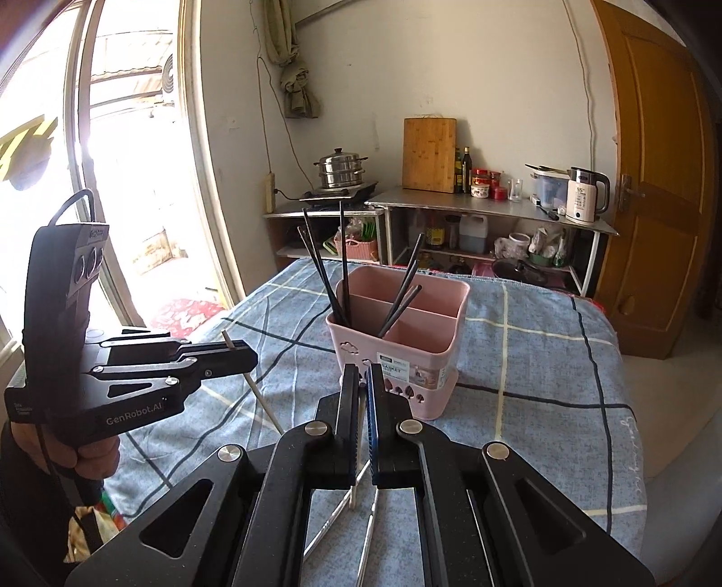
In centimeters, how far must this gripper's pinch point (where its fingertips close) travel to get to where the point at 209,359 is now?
9.7

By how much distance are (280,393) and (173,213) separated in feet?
11.56

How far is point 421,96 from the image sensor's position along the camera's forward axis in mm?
1231

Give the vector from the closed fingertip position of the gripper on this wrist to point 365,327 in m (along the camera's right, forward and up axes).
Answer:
(0.007, 0.214, 0.006)

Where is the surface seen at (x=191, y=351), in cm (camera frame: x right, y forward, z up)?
(-11.2, 15.9, -3.2)

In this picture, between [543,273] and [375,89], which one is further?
[375,89]

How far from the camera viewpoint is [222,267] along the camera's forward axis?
143.3cm

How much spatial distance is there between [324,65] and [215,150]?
92.3cm

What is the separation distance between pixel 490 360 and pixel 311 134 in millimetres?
1807

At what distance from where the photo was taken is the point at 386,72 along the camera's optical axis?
1.22 metres

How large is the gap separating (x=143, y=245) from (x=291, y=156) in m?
2.91

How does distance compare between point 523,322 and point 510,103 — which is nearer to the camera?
point 523,322

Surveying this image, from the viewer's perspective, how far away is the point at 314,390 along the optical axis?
0.36m

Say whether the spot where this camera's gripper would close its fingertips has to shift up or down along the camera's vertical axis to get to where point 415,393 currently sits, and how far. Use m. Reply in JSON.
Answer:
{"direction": "down", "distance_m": 0.066}

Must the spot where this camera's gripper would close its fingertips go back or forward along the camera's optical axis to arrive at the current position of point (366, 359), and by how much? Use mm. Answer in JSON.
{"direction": "forward", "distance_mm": 184}

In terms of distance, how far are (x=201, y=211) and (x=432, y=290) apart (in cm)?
139.3

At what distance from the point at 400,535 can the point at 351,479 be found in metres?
0.21

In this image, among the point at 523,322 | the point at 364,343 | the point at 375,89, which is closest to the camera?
the point at 364,343

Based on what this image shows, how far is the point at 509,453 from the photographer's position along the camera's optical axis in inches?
2.41

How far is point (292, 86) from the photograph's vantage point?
4.333 ft

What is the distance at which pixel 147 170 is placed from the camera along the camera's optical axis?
95.94 inches

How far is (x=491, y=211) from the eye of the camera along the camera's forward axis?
102.3 cm

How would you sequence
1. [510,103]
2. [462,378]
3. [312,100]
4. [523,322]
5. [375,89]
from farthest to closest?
1. [312,100]
2. [375,89]
3. [510,103]
4. [523,322]
5. [462,378]

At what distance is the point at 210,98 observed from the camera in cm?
96.0

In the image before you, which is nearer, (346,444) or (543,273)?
(346,444)

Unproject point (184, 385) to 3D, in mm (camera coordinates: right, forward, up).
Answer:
(-99, 130, -47)

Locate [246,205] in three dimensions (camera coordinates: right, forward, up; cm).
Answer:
(-62.0, 137.3, 53.8)
